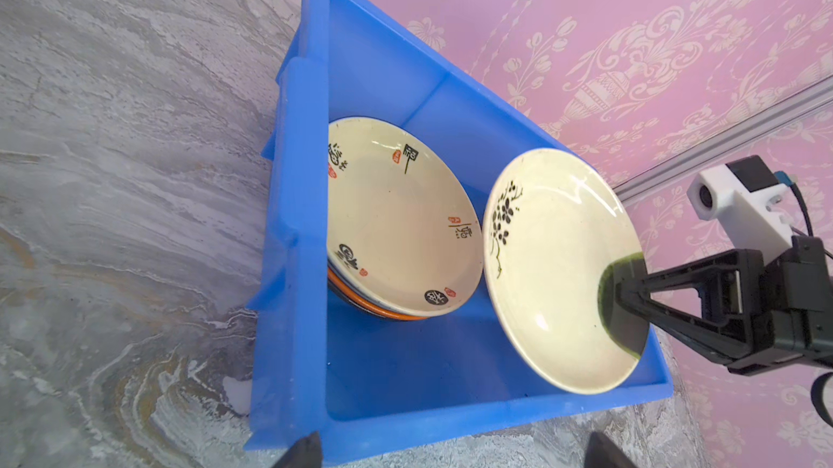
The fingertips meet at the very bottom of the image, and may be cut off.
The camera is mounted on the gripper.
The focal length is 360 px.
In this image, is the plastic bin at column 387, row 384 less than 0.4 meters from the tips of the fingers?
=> yes
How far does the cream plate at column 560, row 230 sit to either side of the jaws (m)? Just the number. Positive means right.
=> 0.080
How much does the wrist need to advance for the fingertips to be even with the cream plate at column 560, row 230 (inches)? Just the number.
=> 7.1
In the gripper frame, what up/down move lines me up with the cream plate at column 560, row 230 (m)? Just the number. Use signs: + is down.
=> 0.022
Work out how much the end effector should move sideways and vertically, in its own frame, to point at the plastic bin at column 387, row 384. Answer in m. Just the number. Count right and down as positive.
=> (-0.043, 0.101)
